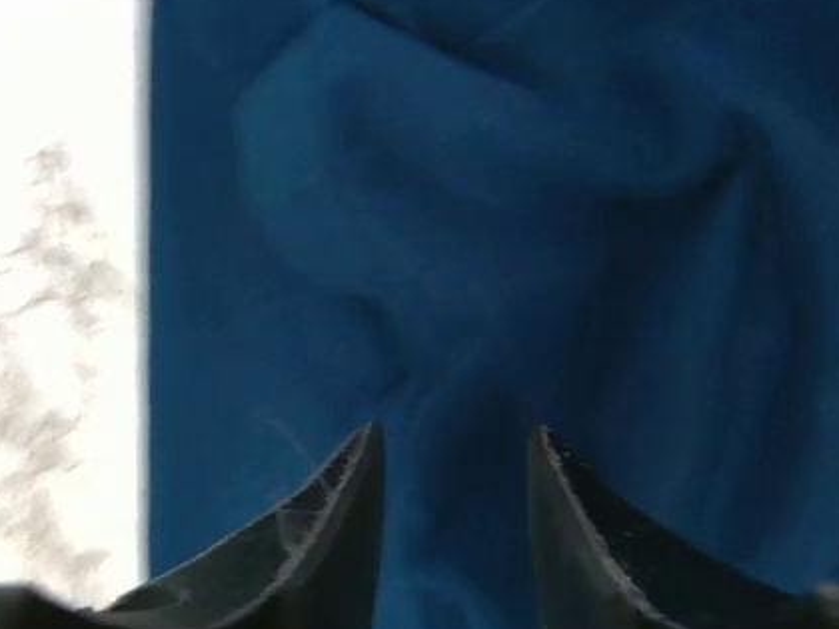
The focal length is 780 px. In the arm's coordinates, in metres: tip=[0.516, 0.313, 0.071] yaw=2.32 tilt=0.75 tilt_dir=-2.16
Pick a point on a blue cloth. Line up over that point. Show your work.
Blue cloth: pixel (696, 166)
Going straight down, the gripper lands at: (485, 409)
Offset right in the image ≈ 0.045 m
Offset up in the image ≈ 0.054 m
Image right, in the arm's axes = (cos(yaw), sin(yaw)) = (cos(2.32), sin(2.32)) = (-0.681, 0.732)
Image up, in the arm's axes = (-sin(yaw), cos(yaw)) = (-0.732, -0.681)
Move = offset right · image right + offset up · image up = 0.045 · (-0.681, 0.732) + 0.054 · (-0.732, -0.681) = (-0.070, -0.004) m
Goal = tip + move = (0.516, 0.313) + (-0.070, -0.004) = (0.446, 0.309) m
Distance to move = √((-0.070)² + (-0.004)²) = 0.070 m
Already lined up (within 0.02 m)? 0.070 ≥ 0.02, so no
